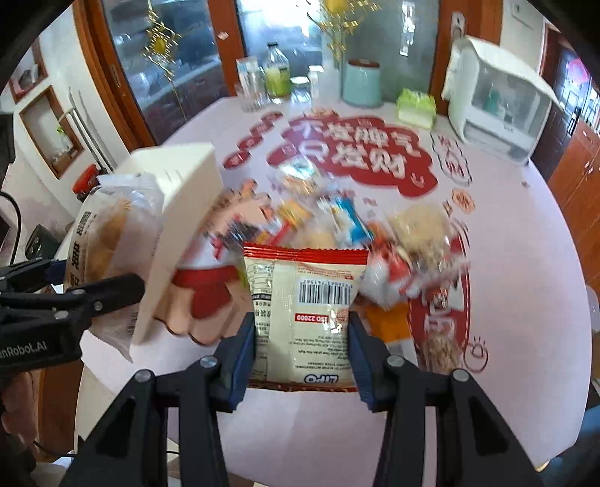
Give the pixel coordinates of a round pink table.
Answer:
(525, 262)

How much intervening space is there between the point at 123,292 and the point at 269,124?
0.51m

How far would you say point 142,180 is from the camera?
114 mm

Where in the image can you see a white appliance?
[495,97]

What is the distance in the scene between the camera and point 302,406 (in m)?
0.20

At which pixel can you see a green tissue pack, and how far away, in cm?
[416, 105], 40.9 cm

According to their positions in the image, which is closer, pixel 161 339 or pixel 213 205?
pixel 161 339

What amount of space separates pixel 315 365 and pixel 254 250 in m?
0.06

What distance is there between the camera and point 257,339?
101 mm

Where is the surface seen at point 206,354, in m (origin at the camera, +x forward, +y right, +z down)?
(0.228, -0.108, 0.109)

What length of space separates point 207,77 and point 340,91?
4.879 ft

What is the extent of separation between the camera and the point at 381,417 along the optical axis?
0.18m

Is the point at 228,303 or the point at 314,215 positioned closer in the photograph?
the point at 228,303

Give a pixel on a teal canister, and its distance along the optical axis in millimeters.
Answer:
[362, 82], 445 millimeters

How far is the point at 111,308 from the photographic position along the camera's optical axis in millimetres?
89

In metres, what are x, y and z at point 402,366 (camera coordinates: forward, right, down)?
(0.070, 0.037, 0.039)

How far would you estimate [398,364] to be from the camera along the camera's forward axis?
7.1cm

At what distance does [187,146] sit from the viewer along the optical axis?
0.31m

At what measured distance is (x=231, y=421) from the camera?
0.620 feet

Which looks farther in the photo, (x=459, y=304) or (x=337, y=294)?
(x=459, y=304)

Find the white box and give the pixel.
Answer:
(179, 224)

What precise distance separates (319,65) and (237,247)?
61.5cm
